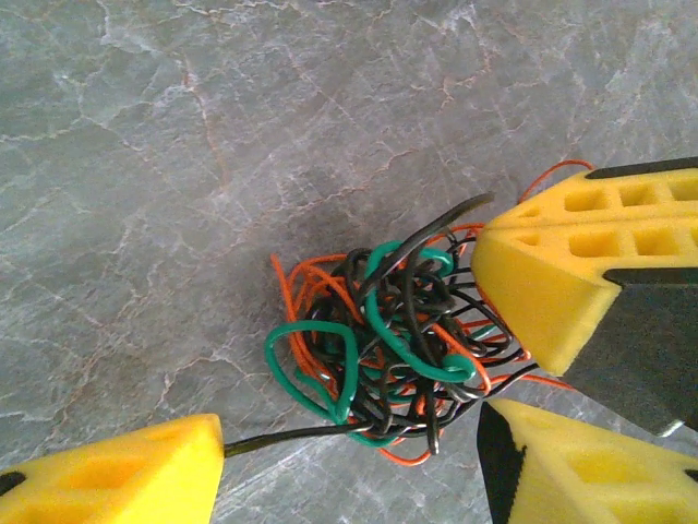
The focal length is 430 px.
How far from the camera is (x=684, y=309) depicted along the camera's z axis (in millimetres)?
87

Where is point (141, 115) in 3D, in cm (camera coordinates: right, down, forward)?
(-6.0, -4.4, 12.7)

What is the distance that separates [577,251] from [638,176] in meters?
0.031

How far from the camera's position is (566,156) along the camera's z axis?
22.9cm

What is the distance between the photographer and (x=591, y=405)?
0.235m

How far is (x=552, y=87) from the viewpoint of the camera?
0.224m

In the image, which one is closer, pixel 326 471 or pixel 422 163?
pixel 326 471

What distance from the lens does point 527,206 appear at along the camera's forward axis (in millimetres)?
121

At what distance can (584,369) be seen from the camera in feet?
0.352

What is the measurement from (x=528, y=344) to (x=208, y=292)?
96 mm

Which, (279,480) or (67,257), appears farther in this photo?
(279,480)

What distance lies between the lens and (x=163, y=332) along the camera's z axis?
129 millimetres

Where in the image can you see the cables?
(393, 329)

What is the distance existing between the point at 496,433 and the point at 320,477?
3.58 inches

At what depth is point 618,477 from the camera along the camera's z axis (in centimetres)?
6.6

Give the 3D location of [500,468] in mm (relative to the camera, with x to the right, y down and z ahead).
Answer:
(30, 39, 81)

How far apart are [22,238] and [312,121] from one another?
9.6 cm

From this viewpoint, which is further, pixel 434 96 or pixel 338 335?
pixel 434 96
